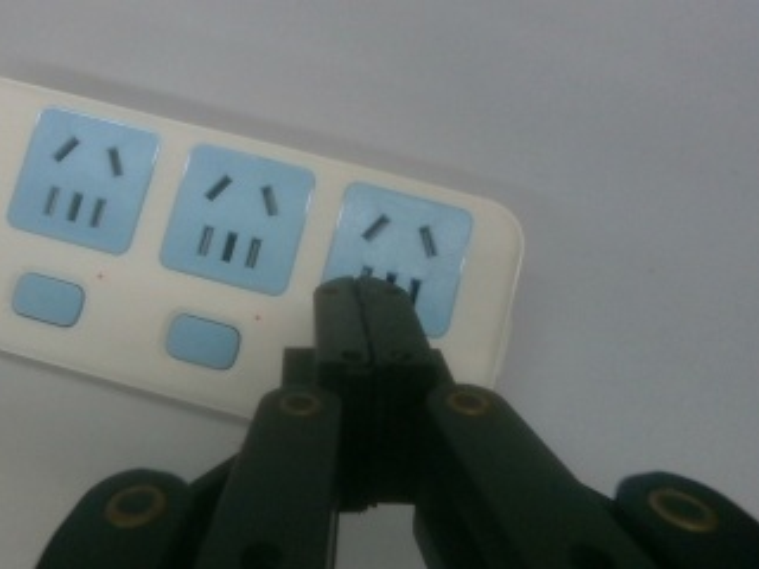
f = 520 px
need width of the small button seen at (46, 302)
Probably around 11 millimeters.
How far does the small button seen at (46, 302) extend at its longest?
I'd put the small button seen at (46, 302) at 18 millimeters.
Estimate depth: the small button seen at (46, 302).
About 131 millimeters from the camera.
